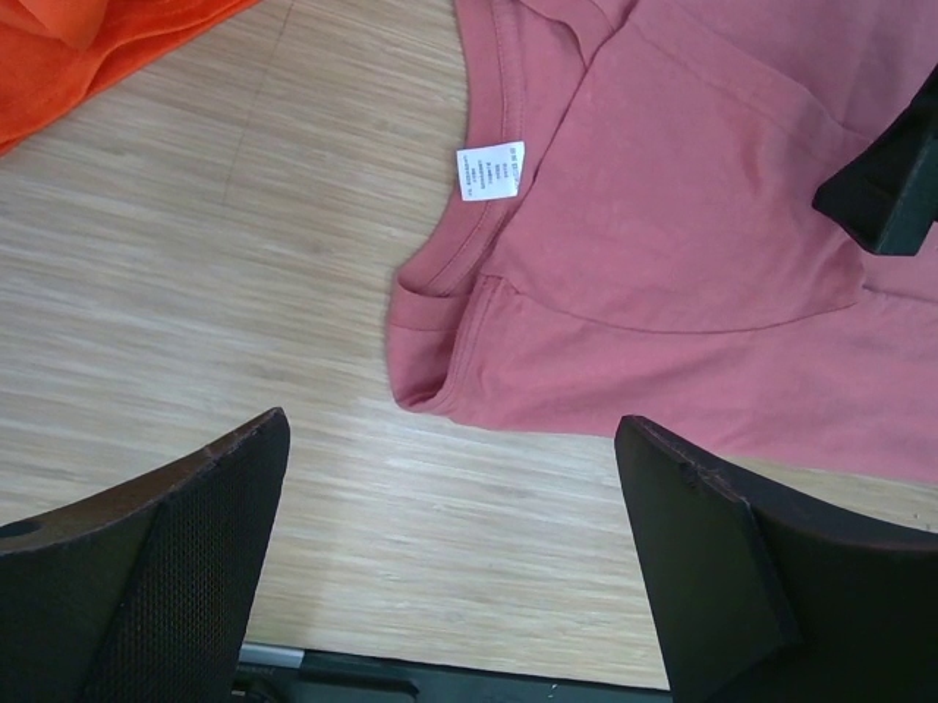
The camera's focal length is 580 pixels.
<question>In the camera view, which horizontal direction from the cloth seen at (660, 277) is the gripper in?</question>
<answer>left</answer>
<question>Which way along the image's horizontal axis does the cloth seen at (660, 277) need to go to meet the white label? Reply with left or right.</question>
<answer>left</answer>
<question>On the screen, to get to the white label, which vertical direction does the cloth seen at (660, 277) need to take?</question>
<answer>up</answer>
